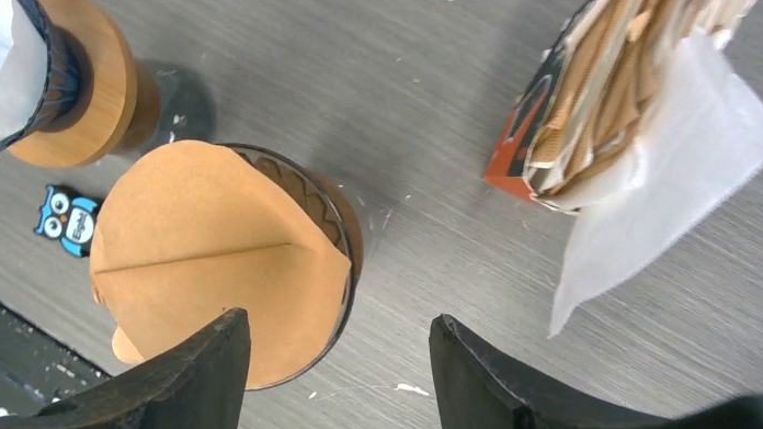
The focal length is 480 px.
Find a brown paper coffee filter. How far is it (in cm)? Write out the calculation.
Position in the image: (209, 246)
Opposite edges: (96, 234), (343, 292)
Apparent size = √((343 - 96)² + (292 - 234)²) = 254 px
True size ≈ 10.5 cm
Depth = focal length × true size / apparent size = 480 × 10.5 / 254 = 19.8 cm
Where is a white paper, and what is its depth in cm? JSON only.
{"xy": [710, 139], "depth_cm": 16.7}
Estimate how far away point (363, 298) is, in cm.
40.9
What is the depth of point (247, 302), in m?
0.184
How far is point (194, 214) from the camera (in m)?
0.186
